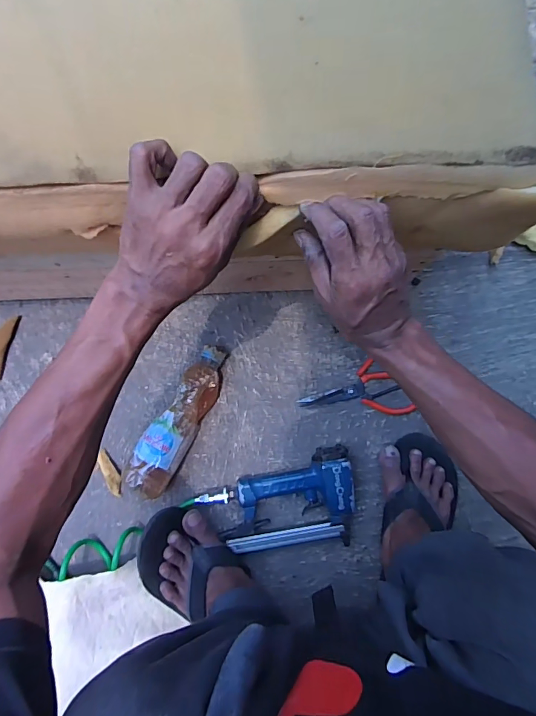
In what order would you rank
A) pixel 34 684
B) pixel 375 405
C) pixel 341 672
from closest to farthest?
pixel 34 684
pixel 341 672
pixel 375 405

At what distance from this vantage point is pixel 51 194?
0.338m

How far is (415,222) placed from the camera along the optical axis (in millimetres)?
401

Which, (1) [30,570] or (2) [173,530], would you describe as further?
(2) [173,530]

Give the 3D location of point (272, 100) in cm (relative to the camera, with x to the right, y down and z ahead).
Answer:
(0.4, -20.2, 32.9)

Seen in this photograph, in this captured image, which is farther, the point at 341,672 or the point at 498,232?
the point at 498,232

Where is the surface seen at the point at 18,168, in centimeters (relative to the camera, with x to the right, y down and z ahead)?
(-19.2, -14.6, 32.3)

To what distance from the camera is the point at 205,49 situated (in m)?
0.322

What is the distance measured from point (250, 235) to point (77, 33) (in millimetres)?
194

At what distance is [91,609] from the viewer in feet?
1.832

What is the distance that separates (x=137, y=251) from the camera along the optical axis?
0.330 meters

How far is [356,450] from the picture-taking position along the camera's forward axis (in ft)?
2.175

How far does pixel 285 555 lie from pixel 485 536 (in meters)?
0.310

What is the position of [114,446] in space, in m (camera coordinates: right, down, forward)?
(-0.232, 0.132, 0.631)

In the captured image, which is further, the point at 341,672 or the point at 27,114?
the point at 27,114

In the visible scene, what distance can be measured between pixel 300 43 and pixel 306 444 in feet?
1.653

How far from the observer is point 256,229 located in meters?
0.374

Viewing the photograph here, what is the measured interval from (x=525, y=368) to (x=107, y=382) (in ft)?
2.163

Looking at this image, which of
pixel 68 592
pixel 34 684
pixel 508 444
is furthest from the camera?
pixel 68 592

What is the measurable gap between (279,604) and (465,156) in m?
0.615

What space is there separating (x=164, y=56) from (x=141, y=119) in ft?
0.164

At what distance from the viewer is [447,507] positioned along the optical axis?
2.073 ft

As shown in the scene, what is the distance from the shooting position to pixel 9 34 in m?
0.308
